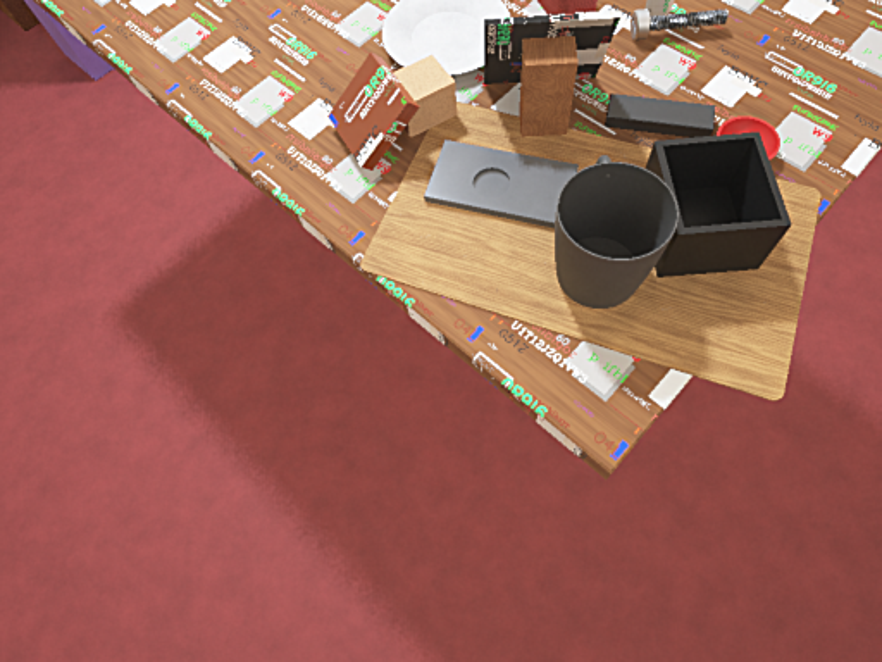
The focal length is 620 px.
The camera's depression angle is 65°.
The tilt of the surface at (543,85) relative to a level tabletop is 90°.
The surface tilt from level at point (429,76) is 0°.
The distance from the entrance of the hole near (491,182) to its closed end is 0.5 cm.
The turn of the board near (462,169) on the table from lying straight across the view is 17°.
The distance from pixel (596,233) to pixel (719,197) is 12.6 cm.
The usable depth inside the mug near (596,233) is 9.5 cm.
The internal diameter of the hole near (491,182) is 3.7 cm.
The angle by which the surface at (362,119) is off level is 40°.
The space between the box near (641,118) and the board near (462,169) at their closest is 6.5 cm.
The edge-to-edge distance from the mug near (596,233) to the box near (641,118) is 10.6 cm.
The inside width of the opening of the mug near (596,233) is 9.1 cm.
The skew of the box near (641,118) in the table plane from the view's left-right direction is 13°.
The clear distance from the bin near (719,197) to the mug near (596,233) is 0.7 cm.
